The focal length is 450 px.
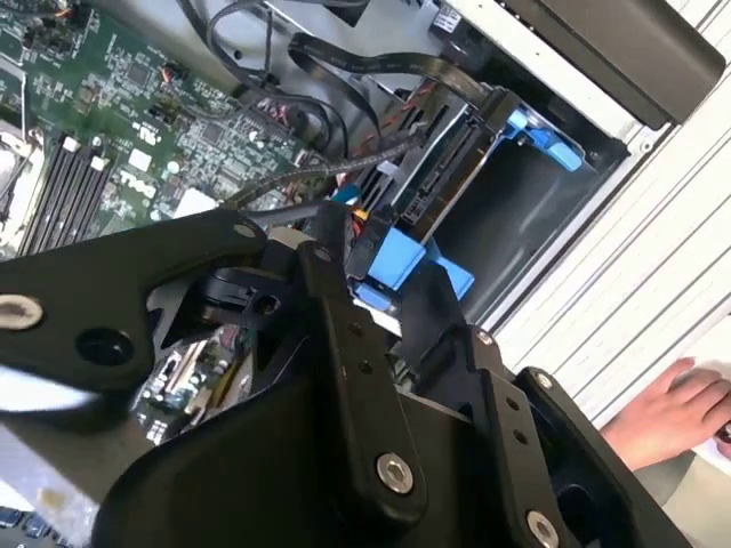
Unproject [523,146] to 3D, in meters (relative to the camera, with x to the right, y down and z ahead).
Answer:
(0.101, -0.079, 0.284)

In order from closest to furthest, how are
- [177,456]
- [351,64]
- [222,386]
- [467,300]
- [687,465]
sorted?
[177,456] < [351,64] < [467,300] < [222,386] < [687,465]

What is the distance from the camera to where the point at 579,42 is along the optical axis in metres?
0.169

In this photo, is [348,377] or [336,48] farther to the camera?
[336,48]

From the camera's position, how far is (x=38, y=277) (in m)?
0.069

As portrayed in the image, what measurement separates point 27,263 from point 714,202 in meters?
0.451

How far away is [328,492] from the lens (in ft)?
0.219

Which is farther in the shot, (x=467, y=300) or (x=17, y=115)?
(x=17, y=115)

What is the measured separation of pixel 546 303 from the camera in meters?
0.402

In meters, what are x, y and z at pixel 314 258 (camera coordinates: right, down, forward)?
(-0.012, -0.003, 0.113)

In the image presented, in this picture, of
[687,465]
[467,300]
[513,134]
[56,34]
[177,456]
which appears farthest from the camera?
[687,465]

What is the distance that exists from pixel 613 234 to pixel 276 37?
1.005 feet

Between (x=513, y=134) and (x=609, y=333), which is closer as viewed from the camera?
(x=513, y=134)

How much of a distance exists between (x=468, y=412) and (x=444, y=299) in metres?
0.044

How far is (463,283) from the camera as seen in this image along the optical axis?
0.226 m

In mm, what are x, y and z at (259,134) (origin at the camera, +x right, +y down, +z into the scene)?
(-74, -99, 323)

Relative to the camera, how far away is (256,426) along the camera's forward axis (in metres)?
0.071

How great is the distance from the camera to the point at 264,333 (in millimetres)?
114

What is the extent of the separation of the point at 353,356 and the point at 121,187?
0.318 metres

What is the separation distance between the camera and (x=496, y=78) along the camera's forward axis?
196 mm

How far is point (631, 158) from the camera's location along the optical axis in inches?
7.42

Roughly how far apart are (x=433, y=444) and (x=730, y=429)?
69.3 cm

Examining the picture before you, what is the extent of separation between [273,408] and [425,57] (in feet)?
0.420
